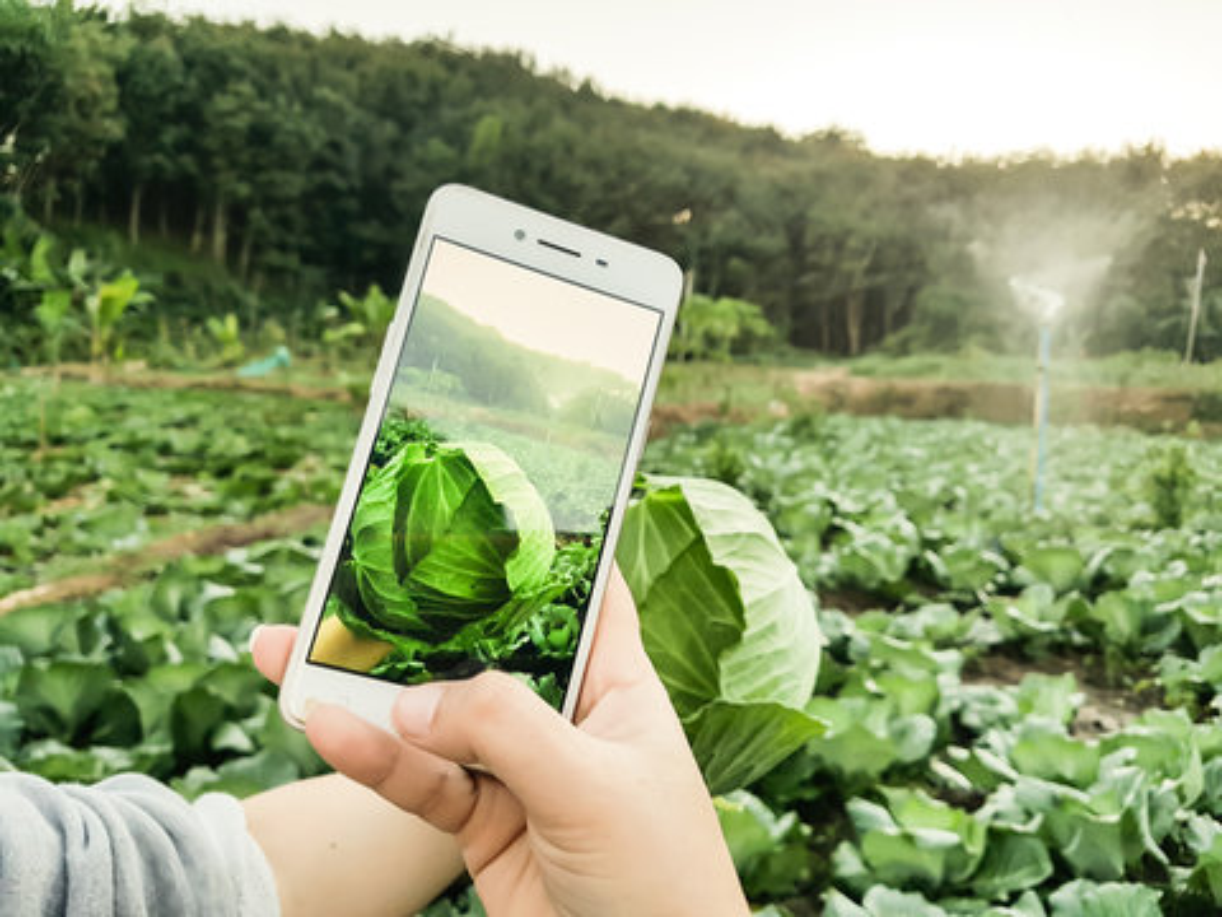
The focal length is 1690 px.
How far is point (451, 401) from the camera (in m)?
0.441
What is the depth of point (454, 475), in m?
0.426
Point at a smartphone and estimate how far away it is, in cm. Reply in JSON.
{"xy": [490, 462], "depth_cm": 42.9}
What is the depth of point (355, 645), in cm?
44.2
